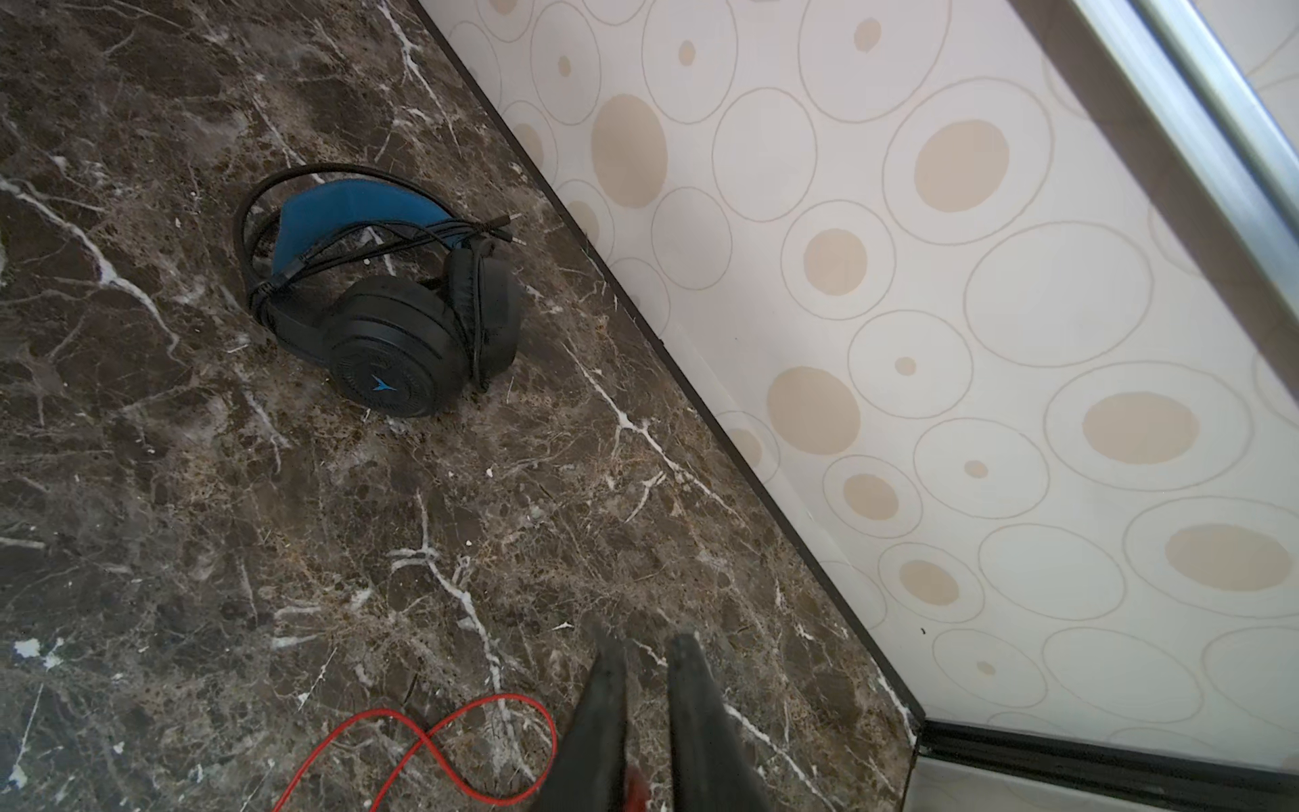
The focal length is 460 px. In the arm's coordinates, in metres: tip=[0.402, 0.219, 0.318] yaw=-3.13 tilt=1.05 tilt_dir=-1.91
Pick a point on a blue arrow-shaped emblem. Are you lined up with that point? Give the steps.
Blue arrow-shaped emblem: pixel (381, 384)
Where the gripper would land if lowered straight down: (425, 659)
Offset right in the picture ≈ -0.071 m
Offset up in the picture ≈ 0.162 m
Picture right, in the arm's axes = (cos(yaw), sin(yaw)) = (cos(-3.13), sin(-3.13)) = (-1.000, -0.012)
Picture up, in the arm's axes = (-sin(yaw), cos(yaw)) = (0.012, -1.000)
Move = offset right × picture right + offset up × picture up = -0.071 × (-1.000, -0.012) + 0.162 × (0.012, -1.000) = (0.073, -0.161) m
Target = tip + move = (0.402, 0.219) + (0.073, -0.161) = (0.475, 0.058) m
Length of the move = √(0.073² + (-0.161)²) = 0.177 m
Lined up (within 0.02 m)? 0.177 ≥ 0.02, so no
